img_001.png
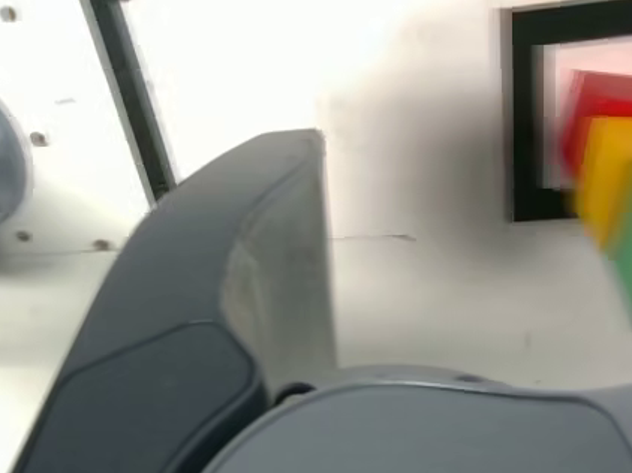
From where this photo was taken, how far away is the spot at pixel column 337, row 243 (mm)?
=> About 318 millimetres.
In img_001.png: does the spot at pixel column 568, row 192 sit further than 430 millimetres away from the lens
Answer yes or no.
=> No.
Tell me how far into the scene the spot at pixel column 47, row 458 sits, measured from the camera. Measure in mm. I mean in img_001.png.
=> About 65 millimetres.
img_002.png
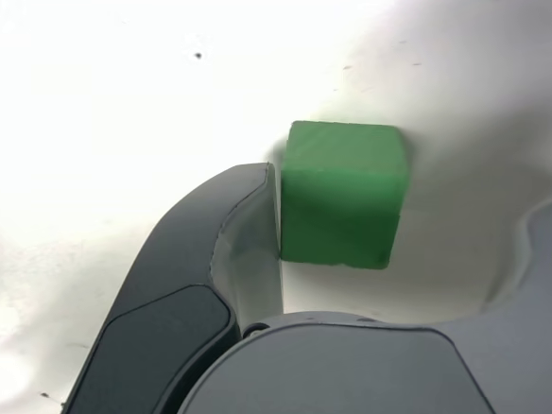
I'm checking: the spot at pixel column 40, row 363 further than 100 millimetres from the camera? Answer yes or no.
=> Yes.
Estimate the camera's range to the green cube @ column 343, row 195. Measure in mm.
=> About 116 millimetres.
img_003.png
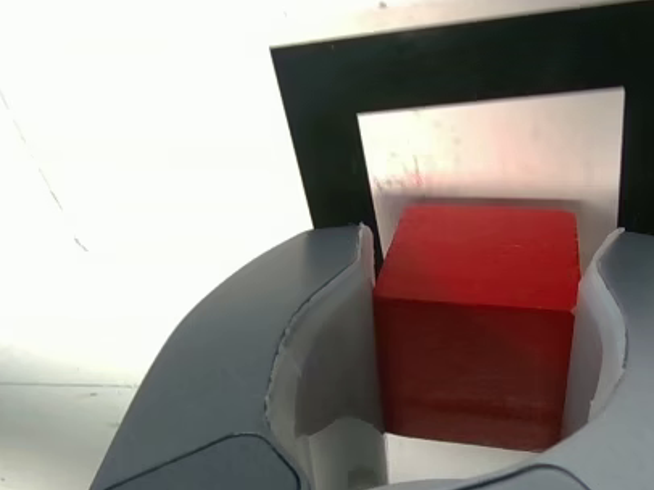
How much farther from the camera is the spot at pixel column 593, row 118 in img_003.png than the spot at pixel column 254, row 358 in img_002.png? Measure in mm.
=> 84 millimetres.
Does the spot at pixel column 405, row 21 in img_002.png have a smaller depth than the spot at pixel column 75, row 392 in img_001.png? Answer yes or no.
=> No.
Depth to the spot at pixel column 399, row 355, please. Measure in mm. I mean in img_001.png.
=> About 354 millimetres.
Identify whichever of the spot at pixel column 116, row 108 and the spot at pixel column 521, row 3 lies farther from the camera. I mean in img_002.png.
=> The spot at pixel column 116, row 108.
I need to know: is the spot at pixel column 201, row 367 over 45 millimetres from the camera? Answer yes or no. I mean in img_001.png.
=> Yes.
